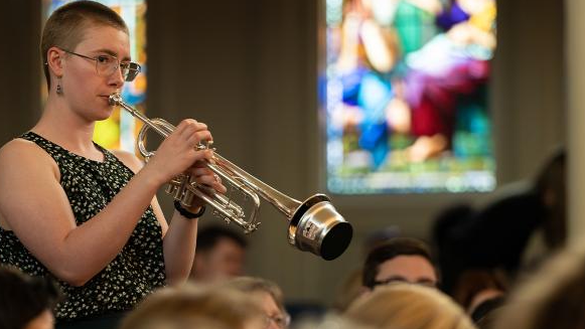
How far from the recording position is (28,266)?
479 centimetres

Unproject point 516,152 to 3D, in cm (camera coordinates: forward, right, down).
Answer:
(1545, 158, -9)

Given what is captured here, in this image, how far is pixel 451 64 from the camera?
52.8 feet

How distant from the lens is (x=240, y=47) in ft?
54.1

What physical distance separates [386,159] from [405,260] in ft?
30.7

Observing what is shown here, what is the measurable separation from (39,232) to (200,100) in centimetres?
1183

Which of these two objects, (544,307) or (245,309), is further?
(245,309)

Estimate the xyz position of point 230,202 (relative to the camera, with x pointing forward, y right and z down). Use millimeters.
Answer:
(5275, -151, 92)

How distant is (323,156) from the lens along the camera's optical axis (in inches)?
634

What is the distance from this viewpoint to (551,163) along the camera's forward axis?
43.4ft

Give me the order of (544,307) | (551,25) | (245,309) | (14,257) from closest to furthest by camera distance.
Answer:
1. (544,307)
2. (245,309)
3. (14,257)
4. (551,25)

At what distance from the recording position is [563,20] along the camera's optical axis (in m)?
15.3

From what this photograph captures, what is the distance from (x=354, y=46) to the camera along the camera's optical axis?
16332 mm

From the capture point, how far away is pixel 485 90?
1593 centimetres

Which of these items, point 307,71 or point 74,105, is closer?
point 74,105

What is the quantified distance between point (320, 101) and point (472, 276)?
7.33 m

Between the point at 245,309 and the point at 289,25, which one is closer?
the point at 245,309

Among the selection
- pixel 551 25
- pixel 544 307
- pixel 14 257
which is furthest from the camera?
pixel 551 25

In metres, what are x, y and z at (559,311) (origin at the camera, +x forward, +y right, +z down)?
(2.27, 0.28, 0.15)

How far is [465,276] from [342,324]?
657 centimetres

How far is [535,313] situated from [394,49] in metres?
14.0

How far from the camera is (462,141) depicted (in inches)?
630

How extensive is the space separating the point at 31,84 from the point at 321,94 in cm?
226
